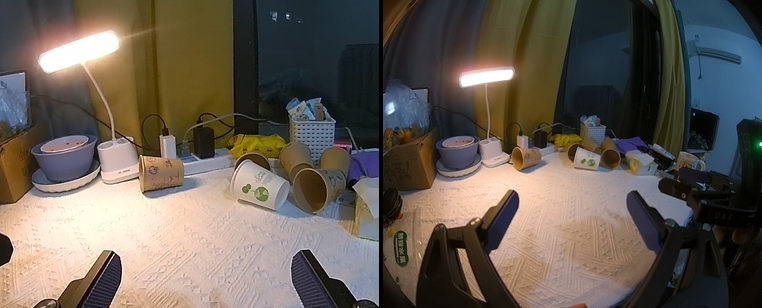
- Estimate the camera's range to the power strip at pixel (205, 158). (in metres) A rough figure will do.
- about 0.61 m
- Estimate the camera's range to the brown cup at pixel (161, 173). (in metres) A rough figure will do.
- about 0.50 m
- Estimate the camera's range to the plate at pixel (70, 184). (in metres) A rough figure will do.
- about 0.52 m
